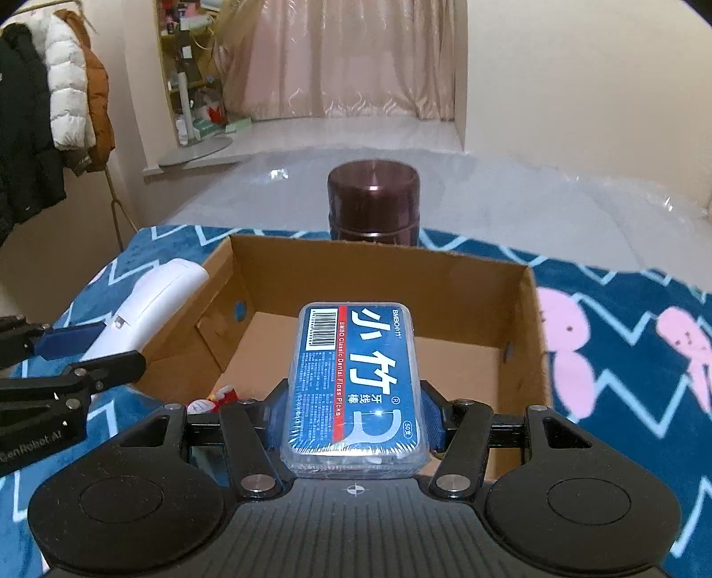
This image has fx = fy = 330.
[request] What's the z-distance of the spot at [273, 316] from the camera? Use metres. Digits only.
[reply] 0.441
[request] Is the camera more than 0.1 m away from the cardboard box @ [534, 338]? True or false?
[reply] True.
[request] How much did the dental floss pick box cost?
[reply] I can't tell the price of the box from this photo.
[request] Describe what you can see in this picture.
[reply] A black gripper holds a blue box of dental floss picks in front of an open cardboard box on a blue zigzag-patterned cloth, with a dark shiny cylindrical container behind it, another robot arm at the left, and coats and a curtained window in the background.
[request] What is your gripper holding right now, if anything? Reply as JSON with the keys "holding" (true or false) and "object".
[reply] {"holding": true, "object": "blue box of dental floss picks"}
[request] What's the camera's distance to the spot at [271, 326]? Use metres. Digits only.
[reply] 0.430
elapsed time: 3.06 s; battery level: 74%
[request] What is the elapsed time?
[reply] 3.06 s
[request] I want to know how far the blue dental floss pick box @ [356, 383] is from the camera. Use metres. Digits only.
[reply] 0.116
